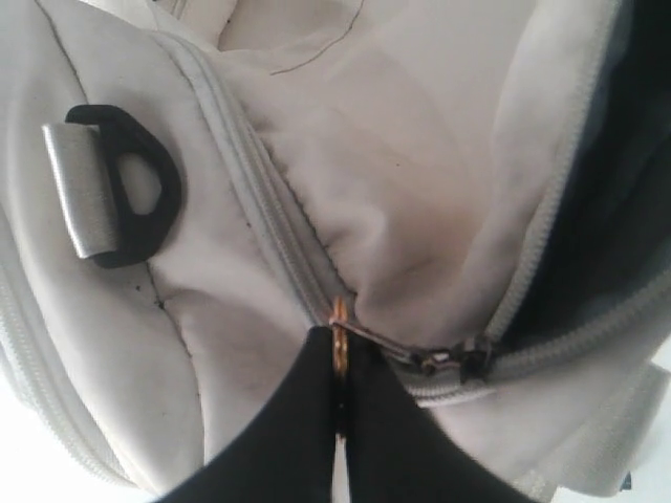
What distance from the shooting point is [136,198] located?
0.537 ft

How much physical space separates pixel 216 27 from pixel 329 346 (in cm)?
28.6

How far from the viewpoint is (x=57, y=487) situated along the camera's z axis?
14.16 inches

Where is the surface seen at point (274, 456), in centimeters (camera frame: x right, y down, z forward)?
(-0.8, 3.0, 6.9)

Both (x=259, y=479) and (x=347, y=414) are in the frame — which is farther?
(x=347, y=414)

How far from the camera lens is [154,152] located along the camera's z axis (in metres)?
0.16

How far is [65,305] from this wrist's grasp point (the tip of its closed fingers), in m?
0.09

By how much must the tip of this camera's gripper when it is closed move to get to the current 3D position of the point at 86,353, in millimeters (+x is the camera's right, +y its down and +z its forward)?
(-74, 5, 33)

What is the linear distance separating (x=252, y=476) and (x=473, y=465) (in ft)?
0.09

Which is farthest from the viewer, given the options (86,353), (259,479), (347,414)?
(86,353)

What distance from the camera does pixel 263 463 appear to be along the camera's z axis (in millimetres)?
68

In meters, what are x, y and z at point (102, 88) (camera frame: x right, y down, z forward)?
(-0.074, -0.045, 0.167)

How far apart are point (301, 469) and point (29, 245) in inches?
4.98

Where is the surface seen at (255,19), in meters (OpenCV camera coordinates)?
(-0.050, -0.132, 0.328)

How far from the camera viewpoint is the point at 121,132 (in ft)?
0.52

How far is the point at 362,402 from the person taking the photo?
0.08 meters

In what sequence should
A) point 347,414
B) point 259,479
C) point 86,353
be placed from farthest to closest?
point 86,353, point 347,414, point 259,479

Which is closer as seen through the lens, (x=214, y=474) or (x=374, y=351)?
(x=214, y=474)

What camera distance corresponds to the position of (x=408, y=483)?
0.06m

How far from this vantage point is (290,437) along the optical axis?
0.244 ft

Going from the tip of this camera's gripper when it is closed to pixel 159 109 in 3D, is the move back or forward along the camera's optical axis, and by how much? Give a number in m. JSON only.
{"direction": "forward", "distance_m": 0.047}

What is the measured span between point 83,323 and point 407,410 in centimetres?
11.2

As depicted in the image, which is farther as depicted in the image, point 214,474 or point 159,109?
point 159,109

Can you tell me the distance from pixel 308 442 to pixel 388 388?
2.0cm

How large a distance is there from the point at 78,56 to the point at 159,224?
6.2 cm

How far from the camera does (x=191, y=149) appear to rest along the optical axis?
16.4cm
